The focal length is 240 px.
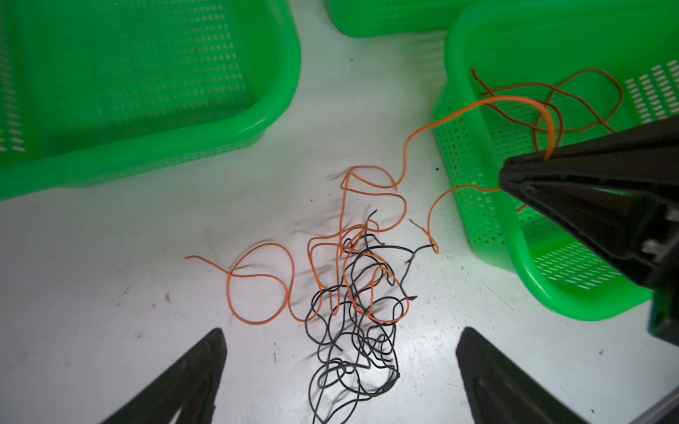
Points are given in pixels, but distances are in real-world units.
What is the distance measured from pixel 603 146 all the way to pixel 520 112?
24.4 cm

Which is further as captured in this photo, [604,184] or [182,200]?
[182,200]

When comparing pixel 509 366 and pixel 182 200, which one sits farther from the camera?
pixel 182 200

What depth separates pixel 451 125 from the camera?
24.1 cm

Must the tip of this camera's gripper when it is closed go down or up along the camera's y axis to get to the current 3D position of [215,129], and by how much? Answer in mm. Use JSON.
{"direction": "up", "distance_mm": 98}

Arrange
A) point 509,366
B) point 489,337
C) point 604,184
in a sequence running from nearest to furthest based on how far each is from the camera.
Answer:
point 509,366, point 604,184, point 489,337

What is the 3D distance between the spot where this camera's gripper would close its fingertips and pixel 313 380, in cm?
16.9

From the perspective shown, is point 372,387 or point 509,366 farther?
point 372,387

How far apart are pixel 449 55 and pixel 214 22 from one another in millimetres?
251

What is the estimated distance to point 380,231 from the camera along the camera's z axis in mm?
259

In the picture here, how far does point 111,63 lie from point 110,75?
0.012m

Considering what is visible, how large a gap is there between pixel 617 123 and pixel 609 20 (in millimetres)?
144

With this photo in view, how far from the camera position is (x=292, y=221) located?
24.6cm

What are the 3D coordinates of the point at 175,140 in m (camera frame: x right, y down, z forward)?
(-0.103, -0.039, 0.147)

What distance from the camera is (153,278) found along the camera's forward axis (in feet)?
0.713

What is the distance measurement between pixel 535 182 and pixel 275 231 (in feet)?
0.688

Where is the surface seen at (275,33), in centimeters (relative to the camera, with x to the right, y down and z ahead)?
(-4.9, -12.0, 17.5)

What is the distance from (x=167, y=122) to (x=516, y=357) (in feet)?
1.432

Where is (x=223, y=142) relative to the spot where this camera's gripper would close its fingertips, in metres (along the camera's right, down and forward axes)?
(-0.077, -0.091, 0.062)

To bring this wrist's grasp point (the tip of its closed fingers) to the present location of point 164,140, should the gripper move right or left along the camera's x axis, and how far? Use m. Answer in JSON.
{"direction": "left", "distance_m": 0.109}

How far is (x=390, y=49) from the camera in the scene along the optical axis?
299 millimetres

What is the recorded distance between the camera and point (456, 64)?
19.3cm

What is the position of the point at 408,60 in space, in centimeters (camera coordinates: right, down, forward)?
(8.5, -17.5, 30.1)

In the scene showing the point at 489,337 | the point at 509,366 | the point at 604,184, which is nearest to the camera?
the point at 509,366

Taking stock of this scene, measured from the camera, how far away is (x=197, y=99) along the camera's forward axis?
245mm

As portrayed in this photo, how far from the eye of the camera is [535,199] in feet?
0.453

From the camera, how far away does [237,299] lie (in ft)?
0.742
